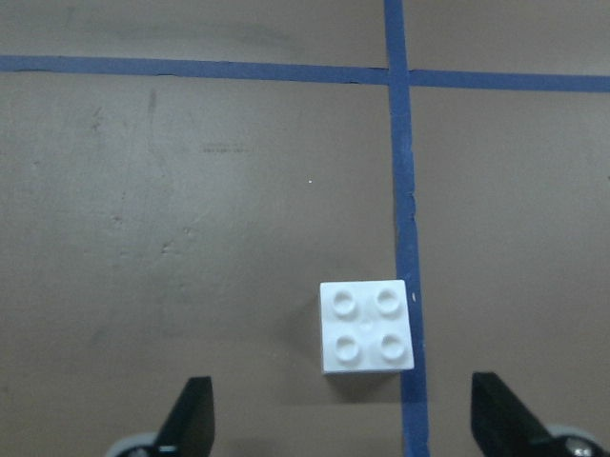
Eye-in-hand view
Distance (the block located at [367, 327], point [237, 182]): 8.7 cm
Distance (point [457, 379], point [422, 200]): 7.6 cm
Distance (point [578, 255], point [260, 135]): 15.1 cm
